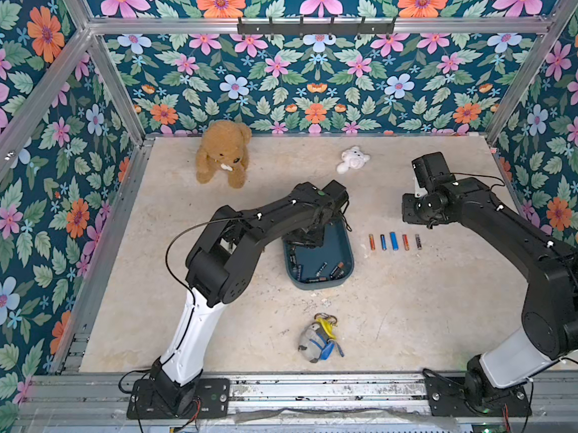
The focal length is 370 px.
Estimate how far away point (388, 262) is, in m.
0.945
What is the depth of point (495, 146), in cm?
125.4
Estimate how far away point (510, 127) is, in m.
1.173
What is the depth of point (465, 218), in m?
0.622
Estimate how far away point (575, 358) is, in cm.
80.4
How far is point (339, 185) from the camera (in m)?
0.832
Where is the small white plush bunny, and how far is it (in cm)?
(352, 157), 112.7 cm
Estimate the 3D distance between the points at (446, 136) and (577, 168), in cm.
41.2
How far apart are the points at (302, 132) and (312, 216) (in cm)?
59.8
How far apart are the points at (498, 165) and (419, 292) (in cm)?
57.6
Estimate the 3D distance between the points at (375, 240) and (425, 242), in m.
0.136
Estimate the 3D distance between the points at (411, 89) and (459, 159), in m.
0.286
